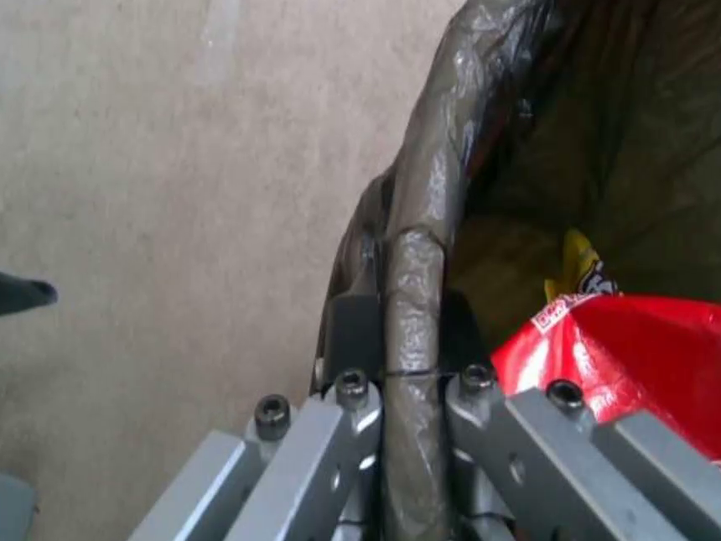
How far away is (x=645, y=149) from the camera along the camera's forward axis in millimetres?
211

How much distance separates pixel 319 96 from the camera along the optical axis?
572 millimetres

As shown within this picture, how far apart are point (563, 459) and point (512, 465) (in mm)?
13

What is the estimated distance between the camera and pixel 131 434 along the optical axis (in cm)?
38.9

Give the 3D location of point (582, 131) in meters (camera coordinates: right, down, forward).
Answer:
(0.116, -0.055, 0.214)

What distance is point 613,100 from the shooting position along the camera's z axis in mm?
203

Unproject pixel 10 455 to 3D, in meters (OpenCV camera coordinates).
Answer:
(-0.323, 0.128, 0.370)

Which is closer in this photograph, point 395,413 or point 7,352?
point 395,413

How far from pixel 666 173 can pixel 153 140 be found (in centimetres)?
53.4

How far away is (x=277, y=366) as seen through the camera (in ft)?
1.39

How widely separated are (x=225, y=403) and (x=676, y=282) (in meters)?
0.37

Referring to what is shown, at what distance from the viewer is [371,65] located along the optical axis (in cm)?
60.1

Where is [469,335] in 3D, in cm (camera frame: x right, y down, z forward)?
(3.0, 1.3, 11.3)

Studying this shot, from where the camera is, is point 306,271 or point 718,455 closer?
point 718,455

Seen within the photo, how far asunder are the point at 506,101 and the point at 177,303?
388 mm

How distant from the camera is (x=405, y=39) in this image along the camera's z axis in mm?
627

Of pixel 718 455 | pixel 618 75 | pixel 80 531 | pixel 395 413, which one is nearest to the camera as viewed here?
pixel 395 413

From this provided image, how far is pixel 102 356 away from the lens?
1.356 ft

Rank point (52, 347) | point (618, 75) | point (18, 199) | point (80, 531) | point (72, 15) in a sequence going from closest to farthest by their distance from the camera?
point (618, 75) < point (80, 531) < point (52, 347) < point (18, 199) < point (72, 15)

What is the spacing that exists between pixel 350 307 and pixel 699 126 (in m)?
0.19

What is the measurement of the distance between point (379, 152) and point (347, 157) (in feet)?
0.14

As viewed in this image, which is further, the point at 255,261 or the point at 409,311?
the point at 255,261

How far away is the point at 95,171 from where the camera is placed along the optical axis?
1.634 ft
